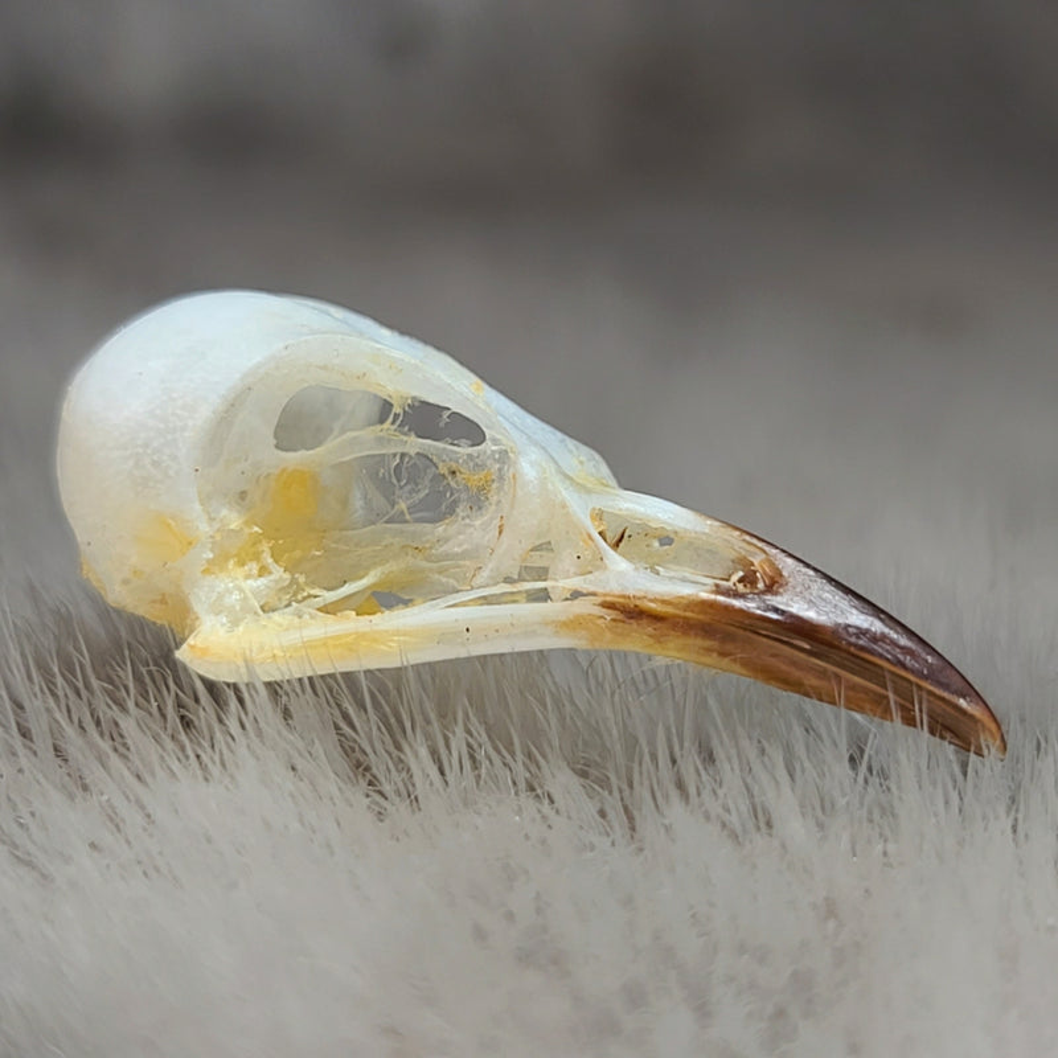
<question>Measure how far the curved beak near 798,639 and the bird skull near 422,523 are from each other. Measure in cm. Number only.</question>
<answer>1.9</answer>
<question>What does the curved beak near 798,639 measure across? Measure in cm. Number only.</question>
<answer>0.5</answer>
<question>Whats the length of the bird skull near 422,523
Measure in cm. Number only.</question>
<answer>4.3</answer>
